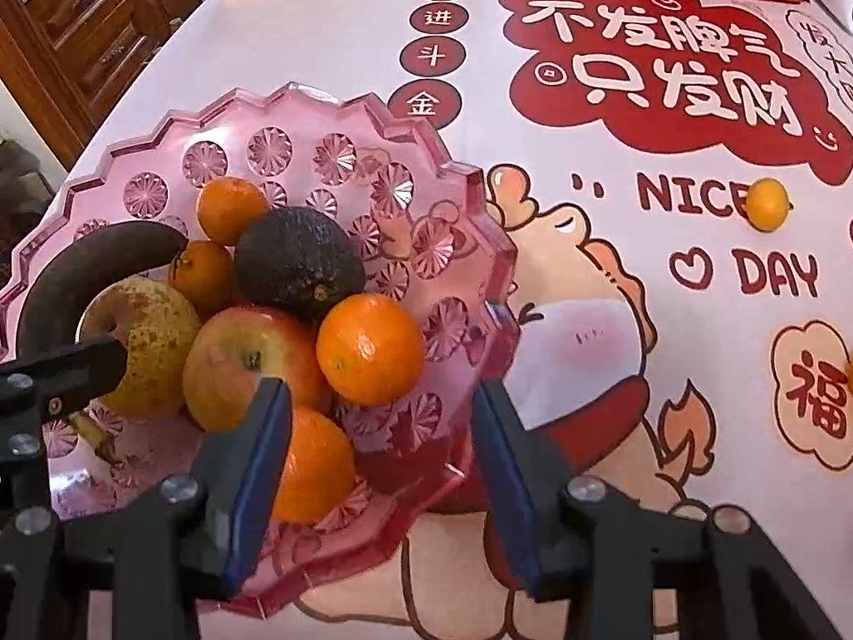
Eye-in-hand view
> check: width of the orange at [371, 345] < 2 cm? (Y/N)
N
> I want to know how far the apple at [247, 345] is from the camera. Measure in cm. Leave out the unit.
20.6
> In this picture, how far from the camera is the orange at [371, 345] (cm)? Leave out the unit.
19.1
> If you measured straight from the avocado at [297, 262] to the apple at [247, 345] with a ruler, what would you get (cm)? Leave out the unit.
4.2
